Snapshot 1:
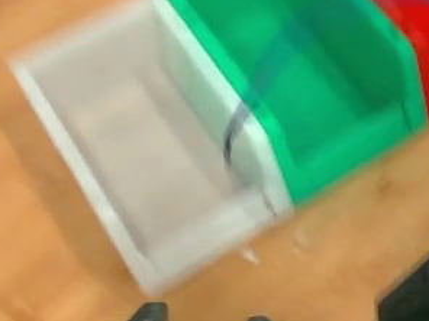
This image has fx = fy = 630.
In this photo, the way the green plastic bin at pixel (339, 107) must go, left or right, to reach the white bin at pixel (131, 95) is left.
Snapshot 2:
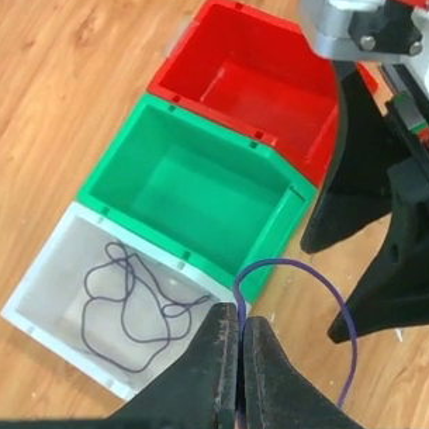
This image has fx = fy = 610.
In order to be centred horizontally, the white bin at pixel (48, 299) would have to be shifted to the right.
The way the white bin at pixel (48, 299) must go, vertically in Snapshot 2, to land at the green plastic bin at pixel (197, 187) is up.
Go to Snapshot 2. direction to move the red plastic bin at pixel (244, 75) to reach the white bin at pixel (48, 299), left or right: left
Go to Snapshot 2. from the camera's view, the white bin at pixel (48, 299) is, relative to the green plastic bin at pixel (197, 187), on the left.
